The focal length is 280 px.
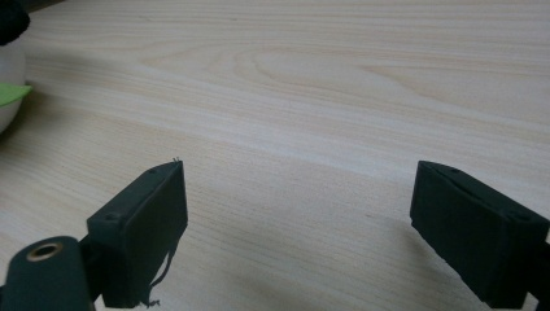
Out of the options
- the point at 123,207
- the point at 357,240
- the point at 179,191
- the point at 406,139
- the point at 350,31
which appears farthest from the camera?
the point at 350,31

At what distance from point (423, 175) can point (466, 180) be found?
0.012 meters

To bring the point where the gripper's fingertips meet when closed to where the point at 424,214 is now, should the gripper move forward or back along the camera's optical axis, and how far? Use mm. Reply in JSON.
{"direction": "back", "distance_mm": 28}

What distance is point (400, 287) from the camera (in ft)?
0.317

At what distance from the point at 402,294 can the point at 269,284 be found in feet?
0.153

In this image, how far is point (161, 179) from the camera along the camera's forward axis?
0.078 metres

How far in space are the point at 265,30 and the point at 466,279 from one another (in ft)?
0.612

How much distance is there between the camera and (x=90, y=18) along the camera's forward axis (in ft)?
0.889

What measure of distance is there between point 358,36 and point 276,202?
12.2 cm

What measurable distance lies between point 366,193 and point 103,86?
192mm

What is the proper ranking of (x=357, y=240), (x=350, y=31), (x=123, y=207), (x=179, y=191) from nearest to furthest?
(x=123, y=207), (x=179, y=191), (x=357, y=240), (x=350, y=31)

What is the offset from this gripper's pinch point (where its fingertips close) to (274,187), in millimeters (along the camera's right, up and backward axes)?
(-9, -8, -16)

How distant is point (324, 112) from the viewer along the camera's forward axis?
14.8 centimetres

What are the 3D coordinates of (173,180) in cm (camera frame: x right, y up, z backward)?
(-3.0, -0.7, -8.3)

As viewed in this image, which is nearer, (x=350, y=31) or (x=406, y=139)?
(x=406, y=139)

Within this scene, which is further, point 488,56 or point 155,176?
point 488,56

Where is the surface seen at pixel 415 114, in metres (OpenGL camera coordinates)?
(0.068, 0.020, -0.136)

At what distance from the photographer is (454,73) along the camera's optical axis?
0.480ft

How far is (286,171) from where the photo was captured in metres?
0.131

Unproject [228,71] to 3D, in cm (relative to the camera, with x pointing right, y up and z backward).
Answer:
(-2.9, 5.4, -18.2)

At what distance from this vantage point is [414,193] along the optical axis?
0.089m

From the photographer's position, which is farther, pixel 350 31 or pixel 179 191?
pixel 350 31

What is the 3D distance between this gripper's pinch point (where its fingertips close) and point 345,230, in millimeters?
30

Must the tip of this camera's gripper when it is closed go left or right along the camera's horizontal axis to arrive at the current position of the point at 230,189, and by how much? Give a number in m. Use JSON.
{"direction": "left", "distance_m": 0.029}

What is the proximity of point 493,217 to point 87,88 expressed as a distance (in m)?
0.238

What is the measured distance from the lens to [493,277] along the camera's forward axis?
0.063 meters

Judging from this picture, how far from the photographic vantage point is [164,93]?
18.2 cm
